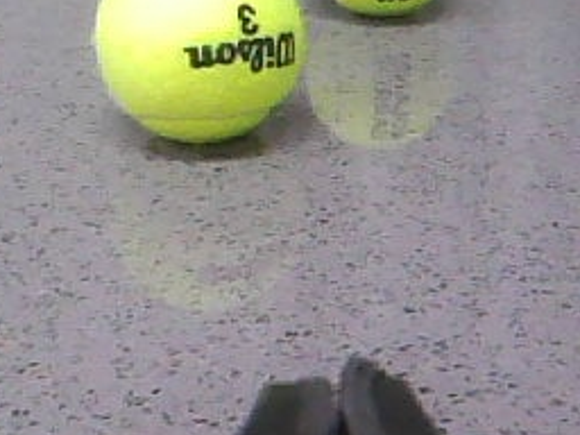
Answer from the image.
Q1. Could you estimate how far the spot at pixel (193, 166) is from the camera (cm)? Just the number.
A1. 36.3

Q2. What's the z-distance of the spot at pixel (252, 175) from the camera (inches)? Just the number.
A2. 14.1

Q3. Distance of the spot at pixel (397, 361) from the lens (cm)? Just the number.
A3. 26.3

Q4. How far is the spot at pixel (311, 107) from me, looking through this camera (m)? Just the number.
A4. 0.409

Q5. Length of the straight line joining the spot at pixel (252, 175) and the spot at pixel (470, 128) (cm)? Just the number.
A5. 8.4

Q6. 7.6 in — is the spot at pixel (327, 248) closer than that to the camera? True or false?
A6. false

